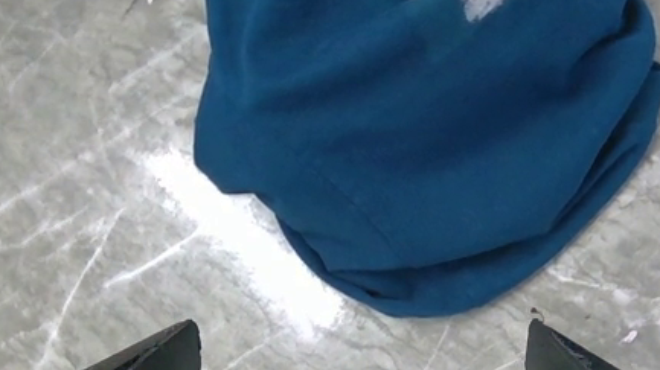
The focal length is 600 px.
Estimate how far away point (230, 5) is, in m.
0.256
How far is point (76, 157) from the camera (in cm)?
36.8
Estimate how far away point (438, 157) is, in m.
0.266
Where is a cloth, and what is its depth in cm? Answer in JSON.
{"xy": [435, 87], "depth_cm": 24.4}
